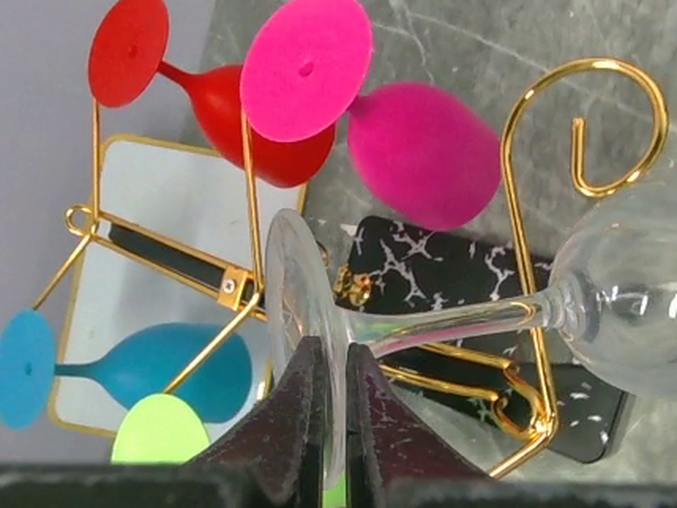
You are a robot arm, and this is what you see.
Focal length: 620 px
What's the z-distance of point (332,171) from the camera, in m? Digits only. 0.637
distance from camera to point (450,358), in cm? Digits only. 25.5
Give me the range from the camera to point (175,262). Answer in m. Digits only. 0.333
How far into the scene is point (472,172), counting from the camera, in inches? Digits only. 14.8
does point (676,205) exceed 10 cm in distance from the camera Yep.
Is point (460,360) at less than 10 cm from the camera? Nope.
